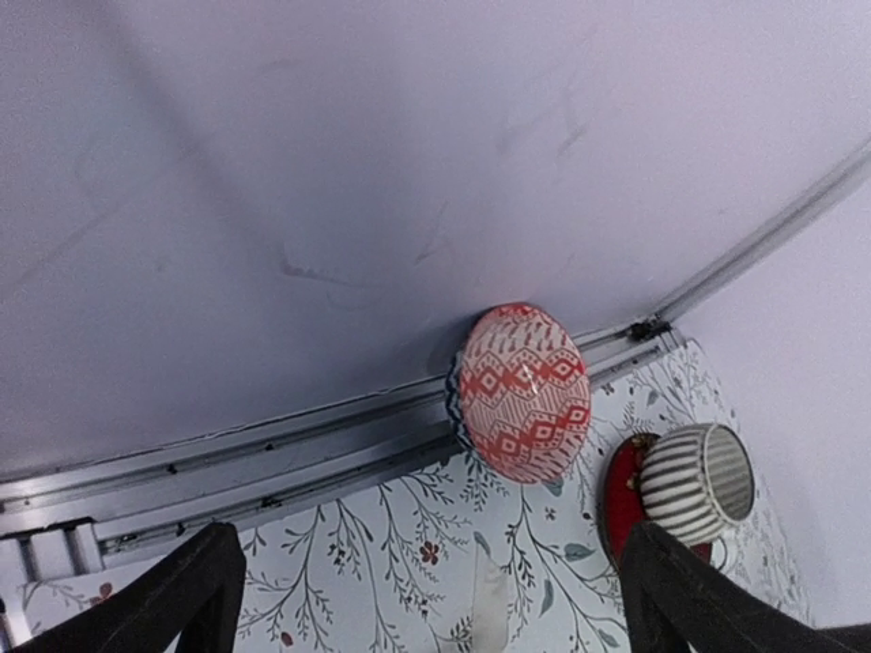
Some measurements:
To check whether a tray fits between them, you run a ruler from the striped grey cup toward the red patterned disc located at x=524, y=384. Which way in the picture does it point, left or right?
left
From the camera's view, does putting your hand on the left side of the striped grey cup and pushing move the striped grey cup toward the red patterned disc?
no
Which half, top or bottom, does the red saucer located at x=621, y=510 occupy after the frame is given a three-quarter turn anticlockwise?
bottom
